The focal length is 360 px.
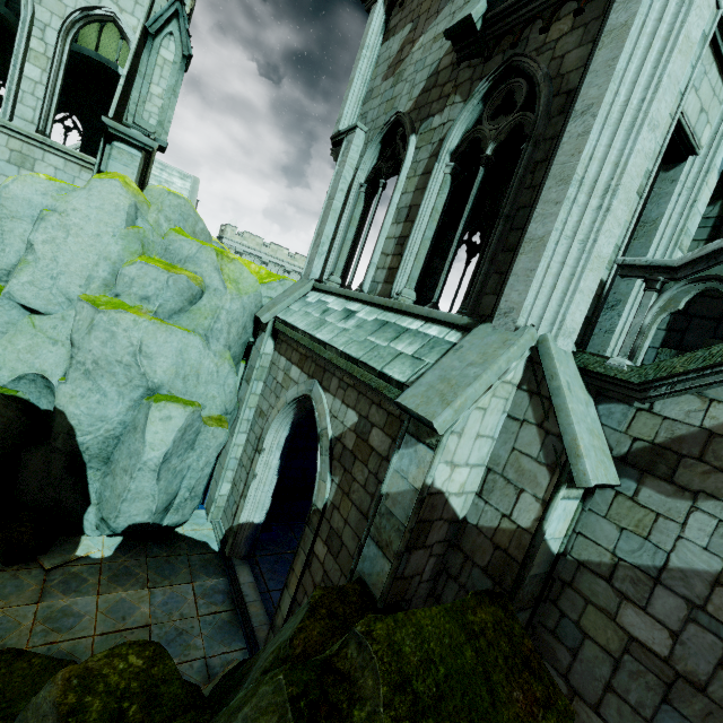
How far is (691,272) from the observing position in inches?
158

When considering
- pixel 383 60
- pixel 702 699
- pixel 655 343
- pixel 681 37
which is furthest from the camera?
pixel 383 60

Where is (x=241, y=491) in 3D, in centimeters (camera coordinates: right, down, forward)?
(-325, 353, 977)

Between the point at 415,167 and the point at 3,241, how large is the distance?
943 centimetres

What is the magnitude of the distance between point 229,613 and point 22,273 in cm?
885

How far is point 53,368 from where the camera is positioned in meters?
8.12

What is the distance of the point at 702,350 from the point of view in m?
3.75

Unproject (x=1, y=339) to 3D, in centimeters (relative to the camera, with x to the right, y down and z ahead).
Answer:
(-821, -50, 825)

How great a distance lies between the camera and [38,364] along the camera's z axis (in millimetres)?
8156

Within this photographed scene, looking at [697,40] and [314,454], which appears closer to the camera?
[697,40]

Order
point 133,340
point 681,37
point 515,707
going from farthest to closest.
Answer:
point 133,340 → point 681,37 → point 515,707

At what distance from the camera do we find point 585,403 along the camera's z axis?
4445 mm

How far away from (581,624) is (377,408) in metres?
3.67

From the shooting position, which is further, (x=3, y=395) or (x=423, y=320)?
(x=3, y=395)

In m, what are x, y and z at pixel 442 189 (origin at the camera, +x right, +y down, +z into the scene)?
(1.55, -3.31, 6.94)

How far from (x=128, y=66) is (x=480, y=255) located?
34.1 ft

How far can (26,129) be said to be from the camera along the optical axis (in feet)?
36.5

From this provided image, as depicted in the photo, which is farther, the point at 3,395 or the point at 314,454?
the point at 314,454

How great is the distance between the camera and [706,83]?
5207 mm

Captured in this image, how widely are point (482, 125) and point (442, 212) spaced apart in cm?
155

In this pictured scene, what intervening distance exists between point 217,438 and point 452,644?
290 inches

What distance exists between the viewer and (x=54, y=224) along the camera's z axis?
26.8 ft

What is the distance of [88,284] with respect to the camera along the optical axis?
839cm
